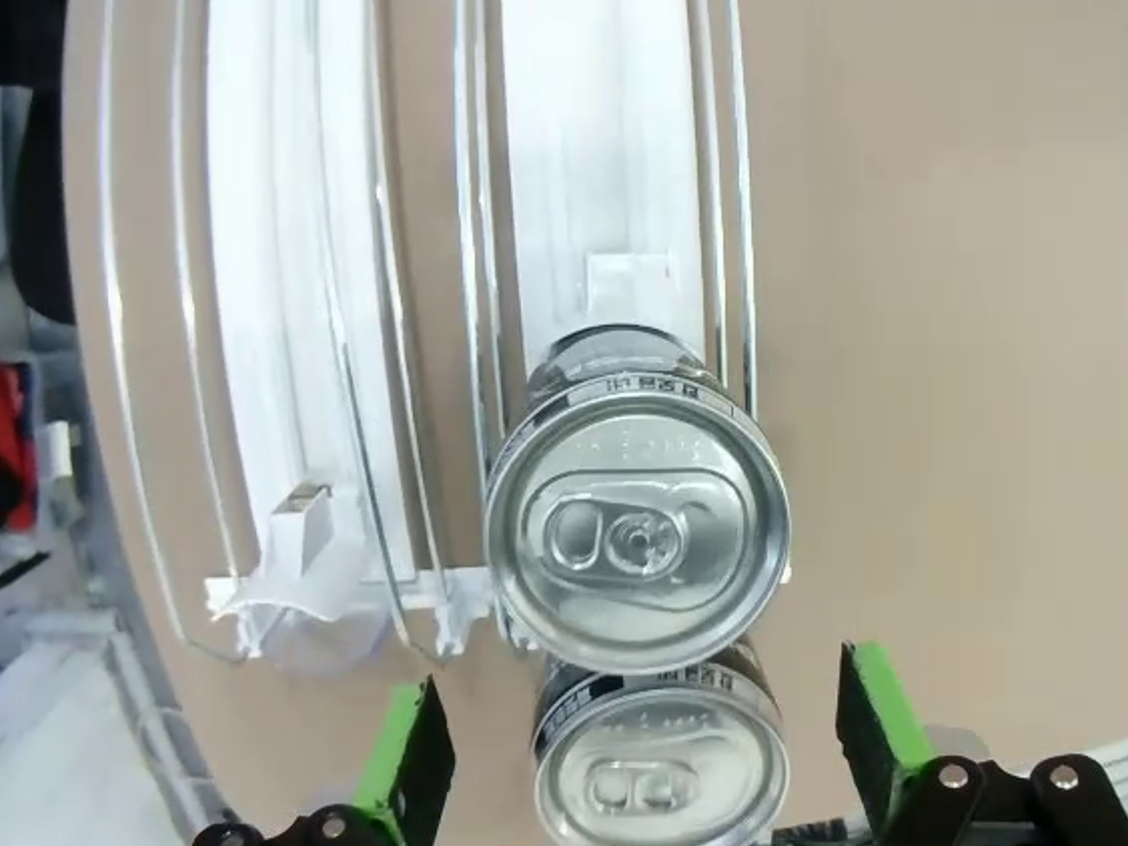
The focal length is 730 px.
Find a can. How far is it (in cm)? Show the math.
Position in the image: (636, 534)
Opposite edges: (487, 499), (786, 499)
Span in the image = 786 - 487 = 299 px
Physical span ≈ 5.2 cm
Depth = focal length × physical span / span in the image = 730 × 5.2 / 299 = 12.7 cm
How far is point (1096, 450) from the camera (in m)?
0.282
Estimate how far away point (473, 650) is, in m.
0.299
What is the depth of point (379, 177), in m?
0.240
